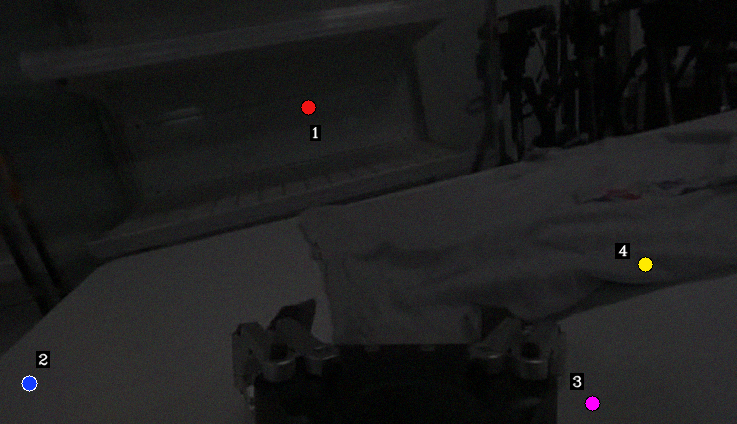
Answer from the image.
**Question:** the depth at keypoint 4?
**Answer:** 228 mm

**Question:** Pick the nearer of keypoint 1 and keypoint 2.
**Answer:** keypoint 2

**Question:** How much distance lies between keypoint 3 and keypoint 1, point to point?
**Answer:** 838 mm

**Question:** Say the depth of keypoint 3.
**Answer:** 147 mm

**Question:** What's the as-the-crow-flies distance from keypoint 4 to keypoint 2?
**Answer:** 377 mm

